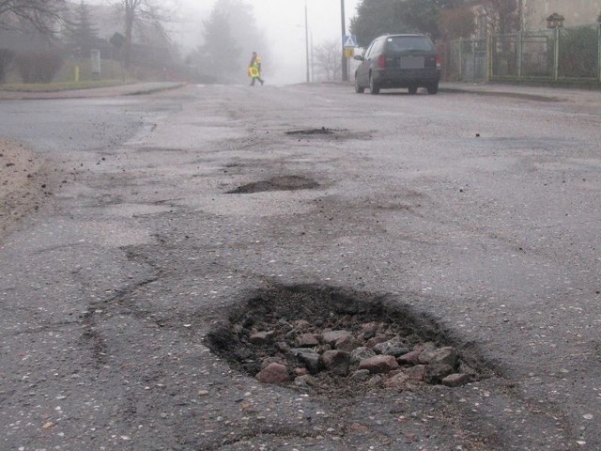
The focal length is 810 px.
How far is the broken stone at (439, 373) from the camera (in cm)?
278.9
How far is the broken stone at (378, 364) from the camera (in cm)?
288.9
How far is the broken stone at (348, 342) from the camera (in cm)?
316.0
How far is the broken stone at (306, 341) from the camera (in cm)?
320.9
